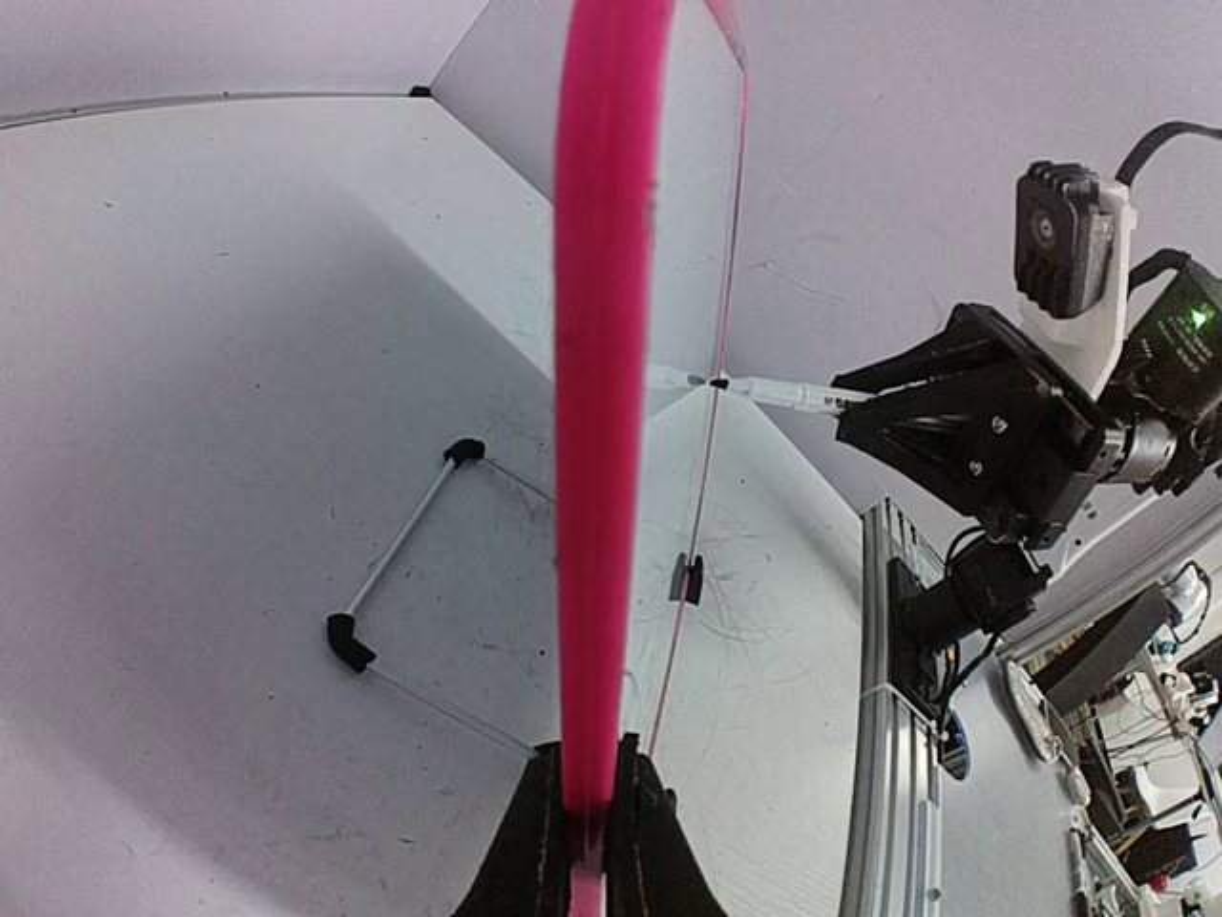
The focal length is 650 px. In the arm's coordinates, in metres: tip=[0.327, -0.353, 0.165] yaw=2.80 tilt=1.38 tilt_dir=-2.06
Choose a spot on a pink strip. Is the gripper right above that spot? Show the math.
Pink strip: pixel (617, 37)
Where the gripper would land: (316, 882)
Gap right in the image ≈ -0.057 m, ignoring height (the point only appears right of the landing spot because of the viewpoint)
Gap up in the image ≈ 0.006 m
Image right, in the arm's axes = (cos(yaw), sin(yaw)) = (cos(2.80), sin(2.80)) = (-0.942, 0.335)
Image up, in the arm's axes = (-sin(yaw), cos(yaw)) = (-0.335, -0.942)
Move = gap right × image right + gap up × image up = -0.057 × (-0.942, 0.335) + 0.006 × (-0.335, -0.942) = (0.052, -0.025) m
Goal = tip + move = (0.327, -0.353) + (0.052, -0.025) = (0.379, -0.378) m
Length of the move = √(0.052² + (-0.025)²) = 0.058 m
Lined up (within 0.02 m)? 0.058 ≥ 0.02, so no
